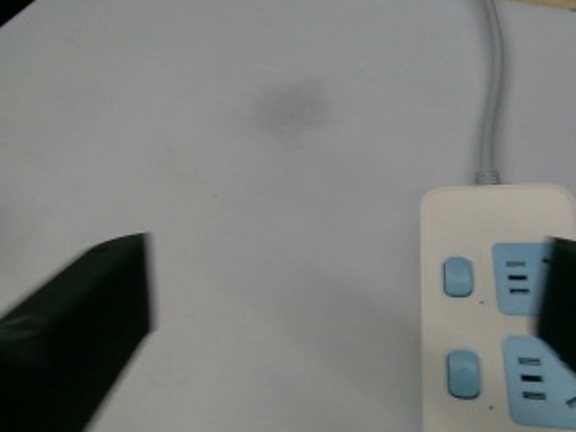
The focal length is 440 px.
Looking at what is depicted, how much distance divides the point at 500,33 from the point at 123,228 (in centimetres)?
28.8

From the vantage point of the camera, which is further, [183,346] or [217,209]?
[217,209]

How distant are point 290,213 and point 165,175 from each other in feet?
0.340

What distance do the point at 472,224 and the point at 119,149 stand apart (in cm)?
26.5

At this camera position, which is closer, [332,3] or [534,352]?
[534,352]

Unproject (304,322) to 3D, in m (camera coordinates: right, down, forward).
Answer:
(0.009, 0.056, 0.228)

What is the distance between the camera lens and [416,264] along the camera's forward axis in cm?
22.8

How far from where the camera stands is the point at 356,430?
19.5 centimetres

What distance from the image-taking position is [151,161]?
0.325 metres

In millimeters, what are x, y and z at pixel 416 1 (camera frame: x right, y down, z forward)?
(102, -170, 342)

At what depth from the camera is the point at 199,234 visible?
277 millimetres

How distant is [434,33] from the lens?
1.037ft

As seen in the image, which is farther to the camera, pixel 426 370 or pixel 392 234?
pixel 392 234

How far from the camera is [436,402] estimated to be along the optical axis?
0.167 metres

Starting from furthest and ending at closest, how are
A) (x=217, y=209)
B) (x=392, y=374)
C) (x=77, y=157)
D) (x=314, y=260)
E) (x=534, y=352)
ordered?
(x=77, y=157)
(x=217, y=209)
(x=314, y=260)
(x=392, y=374)
(x=534, y=352)

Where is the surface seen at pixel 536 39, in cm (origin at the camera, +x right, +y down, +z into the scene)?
(16.7, -11.8, 28.7)

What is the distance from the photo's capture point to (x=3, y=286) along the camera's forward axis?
0.300 m

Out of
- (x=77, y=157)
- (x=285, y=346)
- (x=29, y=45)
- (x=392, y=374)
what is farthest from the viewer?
(x=29, y=45)

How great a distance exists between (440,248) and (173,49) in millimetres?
309

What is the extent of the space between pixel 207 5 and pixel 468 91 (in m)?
0.268

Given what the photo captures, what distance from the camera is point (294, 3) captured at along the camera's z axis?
383mm

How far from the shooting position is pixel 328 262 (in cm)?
24.3

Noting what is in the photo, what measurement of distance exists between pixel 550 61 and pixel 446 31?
7.5cm
